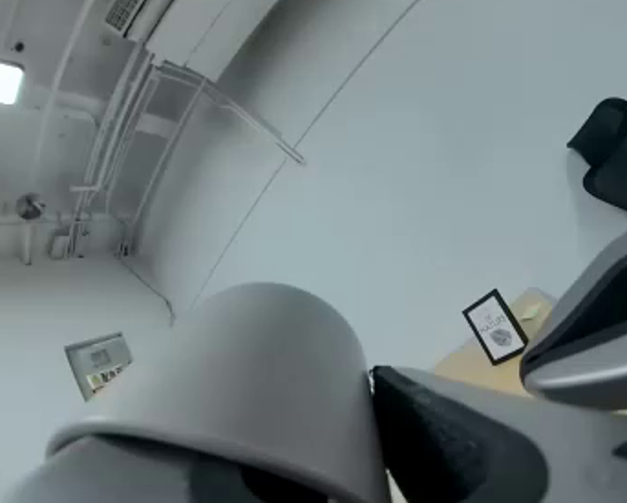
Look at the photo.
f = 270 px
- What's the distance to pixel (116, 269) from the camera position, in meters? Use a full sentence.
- Relative to the camera, pixel (116, 269) sits at a depth of 2.293 meters.
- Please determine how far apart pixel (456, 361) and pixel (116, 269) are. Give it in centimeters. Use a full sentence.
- From pixel (456, 361) to pixel (116, 269) it is 271.9 centimeters.
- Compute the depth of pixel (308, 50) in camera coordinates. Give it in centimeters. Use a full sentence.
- The camera is separated from pixel (308, 50) by 147.5 centimeters.
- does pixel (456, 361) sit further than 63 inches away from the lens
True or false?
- False.
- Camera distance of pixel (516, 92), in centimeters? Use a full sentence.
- Along the camera's viewing axis, pixel (516, 92) is 94.5 centimeters out.
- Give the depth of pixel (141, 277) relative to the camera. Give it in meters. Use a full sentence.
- The range from the camera to pixel (141, 277) is 2.425 meters.
